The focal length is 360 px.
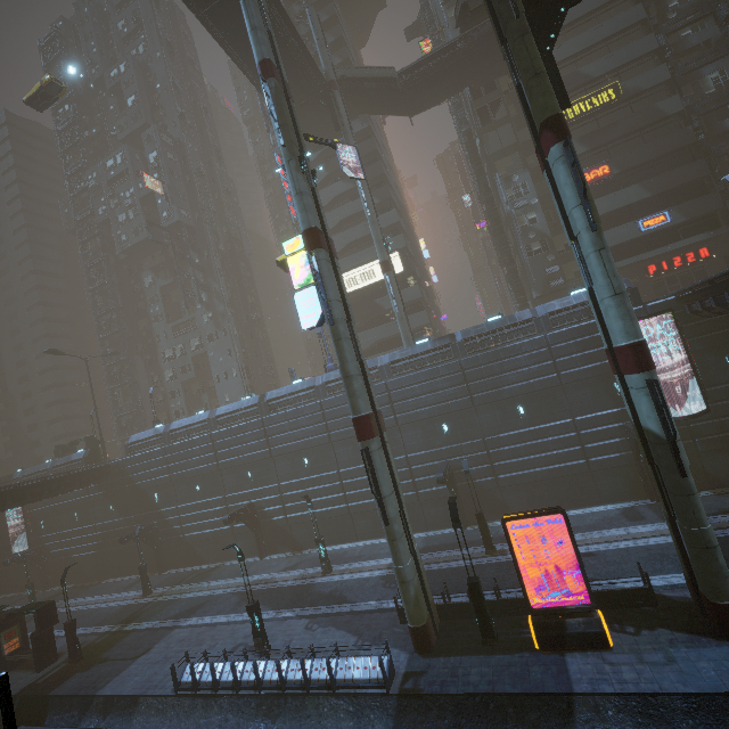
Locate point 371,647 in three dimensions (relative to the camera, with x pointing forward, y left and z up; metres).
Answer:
(16.52, -0.34, -12.83)

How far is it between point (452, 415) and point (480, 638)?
14.5 m

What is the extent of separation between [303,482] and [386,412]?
9697 mm

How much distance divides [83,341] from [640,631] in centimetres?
8645

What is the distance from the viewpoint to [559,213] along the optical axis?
15.3 metres

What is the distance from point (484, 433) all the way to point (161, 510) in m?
32.3

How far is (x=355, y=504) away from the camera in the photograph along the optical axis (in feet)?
97.5

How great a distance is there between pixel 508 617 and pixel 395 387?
53.1ft

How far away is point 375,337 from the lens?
4147 cm

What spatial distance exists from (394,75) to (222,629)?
46.1 metres

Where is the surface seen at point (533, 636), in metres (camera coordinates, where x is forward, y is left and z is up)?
(13.70, -6.36, -10.21)

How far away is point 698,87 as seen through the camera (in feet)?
108

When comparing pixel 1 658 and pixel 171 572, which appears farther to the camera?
pixel 171 572

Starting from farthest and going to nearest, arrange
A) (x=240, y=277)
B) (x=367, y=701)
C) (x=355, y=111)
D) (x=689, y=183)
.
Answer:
(x=240, y=277), (x=355, y=111), (x=689, y=183), (x=367, y=701)

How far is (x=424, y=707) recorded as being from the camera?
1309 cm

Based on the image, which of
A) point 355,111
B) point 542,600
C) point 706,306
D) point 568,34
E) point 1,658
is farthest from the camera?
point 355,111

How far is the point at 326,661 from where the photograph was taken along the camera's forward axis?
1458 cm

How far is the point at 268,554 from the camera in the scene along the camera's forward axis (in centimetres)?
3284

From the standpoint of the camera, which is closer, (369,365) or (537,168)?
(369,365)

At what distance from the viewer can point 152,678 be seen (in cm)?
1886

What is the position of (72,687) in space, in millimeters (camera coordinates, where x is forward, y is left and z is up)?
(20078, 16094, -17788)

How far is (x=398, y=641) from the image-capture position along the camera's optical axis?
16406 millimetres

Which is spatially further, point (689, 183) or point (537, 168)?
point (537, 168)
